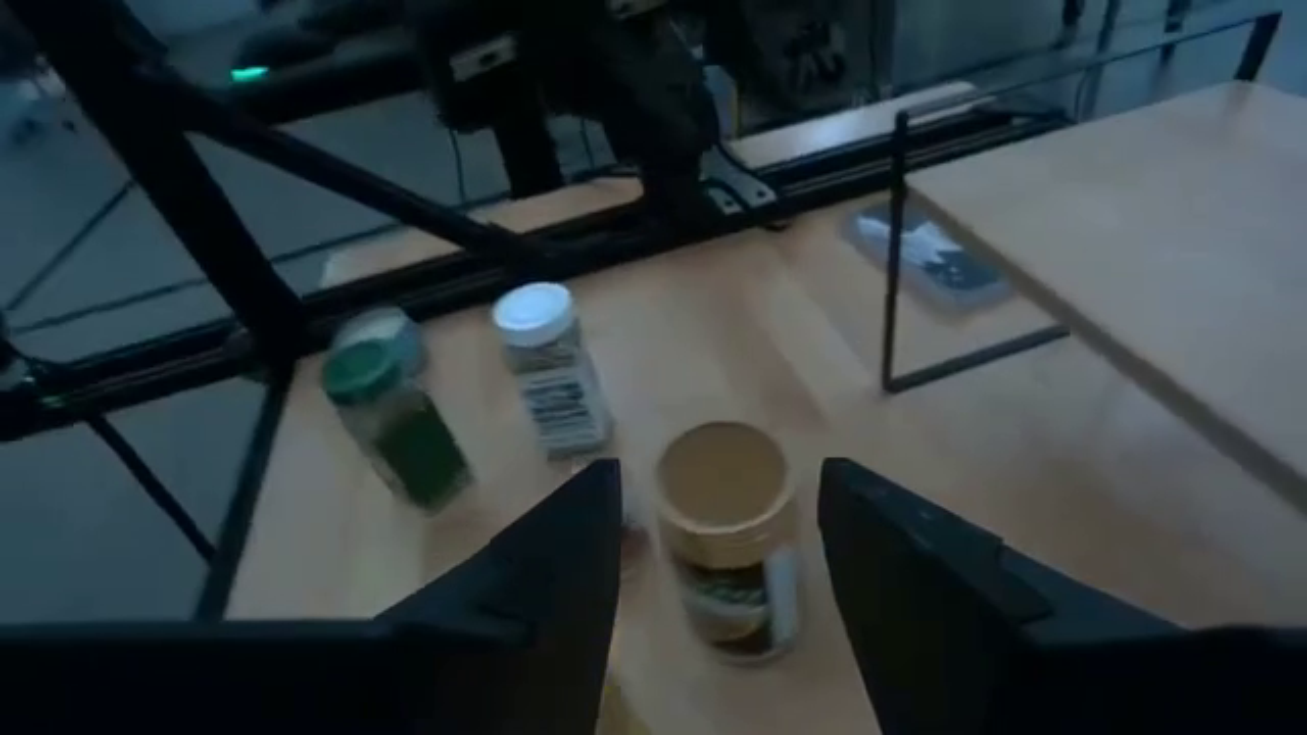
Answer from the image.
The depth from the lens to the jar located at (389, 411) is 37 centimeters.
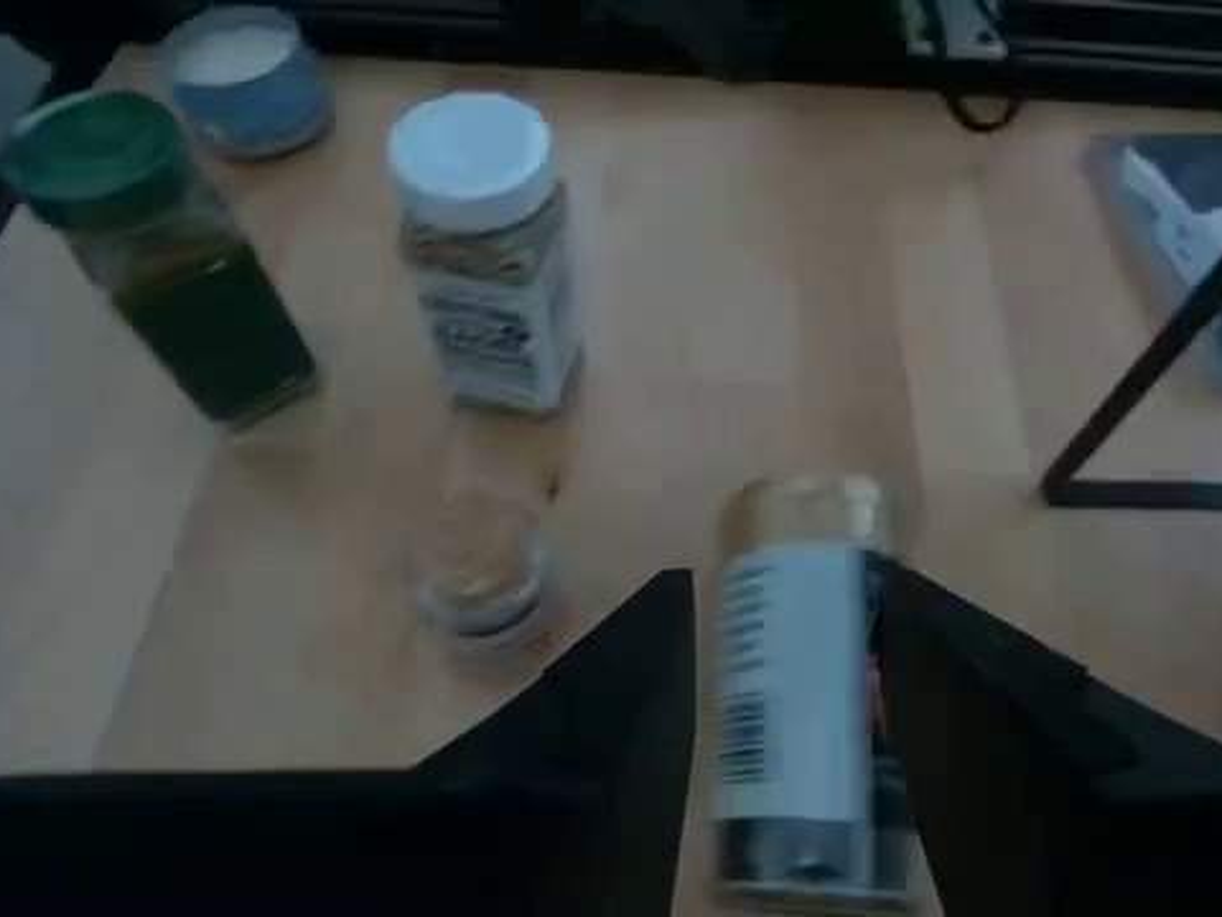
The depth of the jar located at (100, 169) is 22 centimeters.
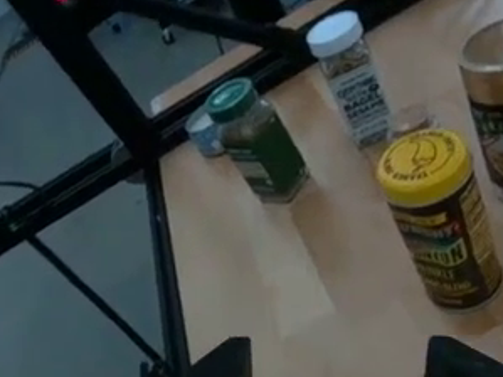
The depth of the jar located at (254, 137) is 45 centimeters.
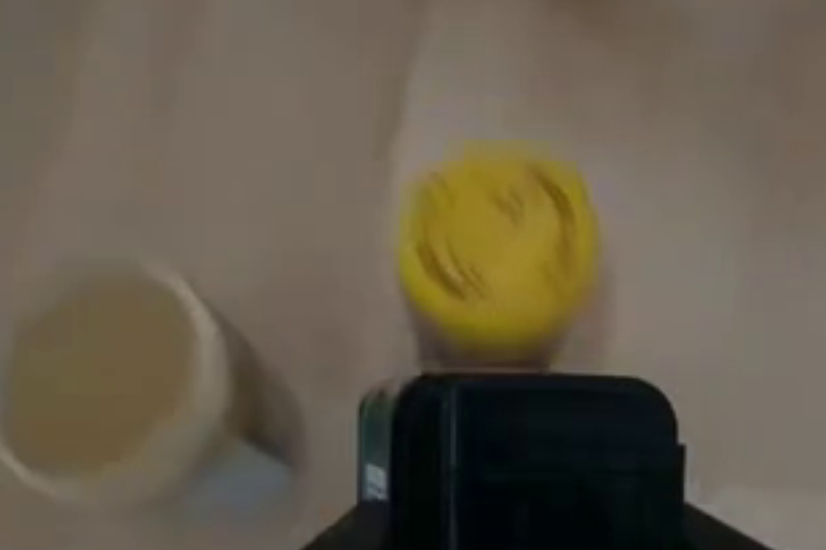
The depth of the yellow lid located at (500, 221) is 20 centimeters.
